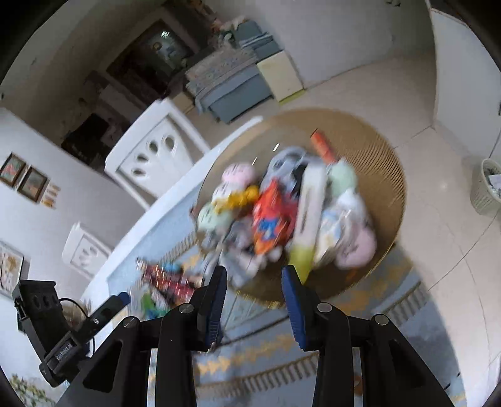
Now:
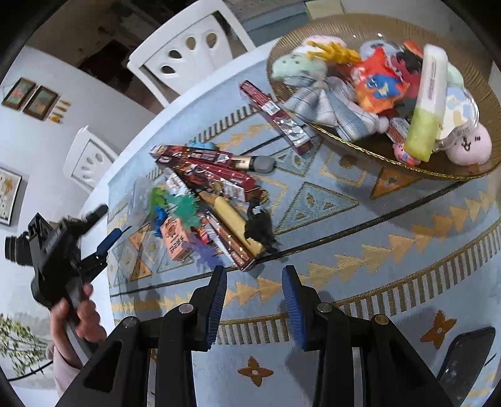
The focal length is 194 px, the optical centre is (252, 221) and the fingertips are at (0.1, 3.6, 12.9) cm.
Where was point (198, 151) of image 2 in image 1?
[168, 274]
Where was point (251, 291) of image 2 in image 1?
[216, 365]
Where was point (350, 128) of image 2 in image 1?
[238, 279]
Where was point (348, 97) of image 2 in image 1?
[244, 246]
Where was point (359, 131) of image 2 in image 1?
[244, 279]
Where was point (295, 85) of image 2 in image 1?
[206, 247]
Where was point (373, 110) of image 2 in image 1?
[262, 252]
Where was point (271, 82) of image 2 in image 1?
[198, 236]
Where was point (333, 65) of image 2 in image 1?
[238, 208]
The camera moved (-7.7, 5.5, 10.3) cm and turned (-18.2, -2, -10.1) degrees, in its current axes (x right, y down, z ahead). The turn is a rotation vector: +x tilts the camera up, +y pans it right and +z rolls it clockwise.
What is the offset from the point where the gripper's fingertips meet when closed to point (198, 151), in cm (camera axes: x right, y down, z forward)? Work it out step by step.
Same point in image 1: (168, 274)
Lens distortion: too large to triangulate
Depth by eye ≈ 23.8 cm
Right of the camera ≈ -7.2 cm
Down from the camera ≈ -9.3 cm
Offset = (right, down, depth) − fingertips = (-7.2, -9.3, 23.8) − (0.1, 3.6, 12.9) = (-7.3, -12.9, 10.9) cm
Between the fingers? no
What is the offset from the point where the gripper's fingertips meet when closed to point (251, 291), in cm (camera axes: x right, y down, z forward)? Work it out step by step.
Same point in image 1: (216, 365)
Lens distortion: too large to triangulate
Depth by eye ≈ 19.4 cm
Right of the camera ≈ -0.2 cm
Down from the camera ≈ 7.3 cm
Offset = (right, down, depth) − fingertips = (-0.2, 7.3, 19.4) − (0.1, 3.6, 12.9) = (-0.3, 3.7, 6.5) cm
Between the fingers? no
